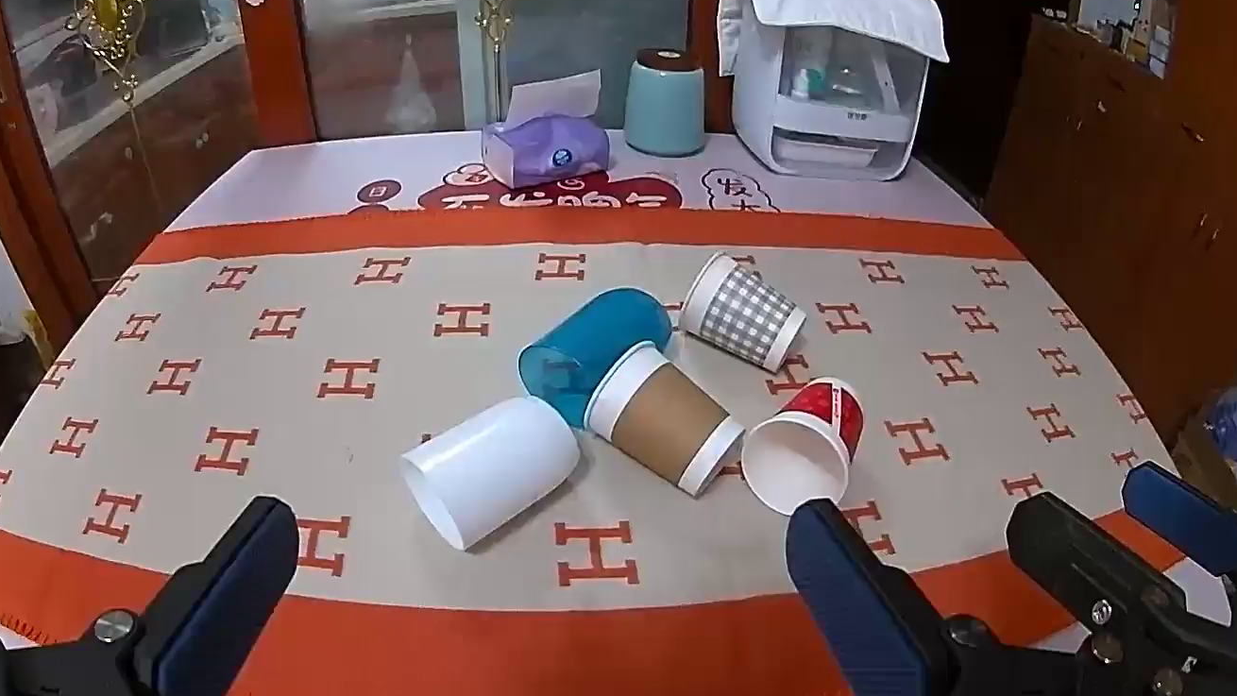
Prompt: Starting at the purple tissue pack at <540, 148> in the picture, which direction, left or right, leads horizontally to the red paper cup at <798, 455>?
Response: Right.

Prompt: By the rule that equal-sized things look smaller with distance, which of two equal-sized objects at these positions would seem smallest, the white plastic cup at <509, 455> or the purple tissue pack at <540, 148>?
Response: The purple tissue pack.

Prompt: From the viewpoint of someone standing in front of the camera but facing toward the lens, on which side, right or left, does the red paper cup at <798, 455> sit relative to the purple tissue pack at <540, 148>?
Response: Left.

Prompt: Viewed upside down, would the white plastic cup at <509, 455> look lower in the photo than the purple tissue pack at <540, 148>?
Response: No.

